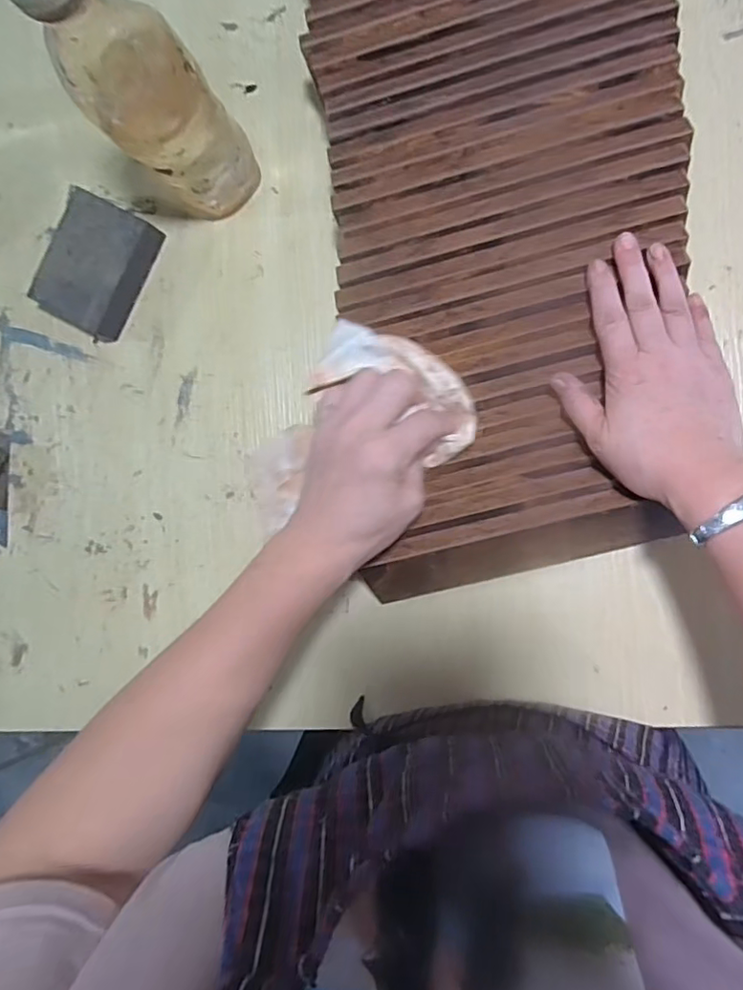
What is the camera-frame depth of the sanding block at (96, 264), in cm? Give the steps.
Opposite edges: (119, 206), (64, 323)
Real span parallel to the image plane ≈ 10.4 cm
Span in the image = √((119 − 64)² + (323 − 206)²) = 129 px
Focal length ≈ 570 px
Distance from the camera = focal length × real span ÷ span in the image = 570 × 10.4 ÷ 129 = 46.0 cm
